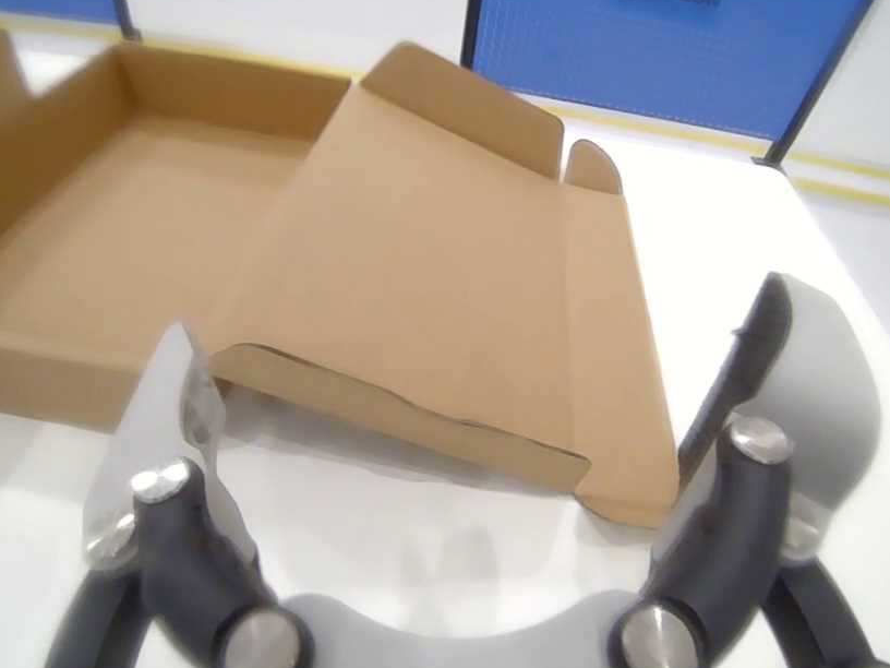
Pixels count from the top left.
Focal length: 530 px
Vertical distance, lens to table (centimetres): 27.5
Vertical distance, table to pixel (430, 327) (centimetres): 3.6
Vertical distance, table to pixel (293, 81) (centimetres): 5.8
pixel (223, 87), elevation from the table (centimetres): 4.2
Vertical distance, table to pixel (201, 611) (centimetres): 19.8
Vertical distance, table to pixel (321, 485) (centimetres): 0.0
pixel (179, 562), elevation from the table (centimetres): 19.7
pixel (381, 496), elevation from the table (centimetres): 0.0
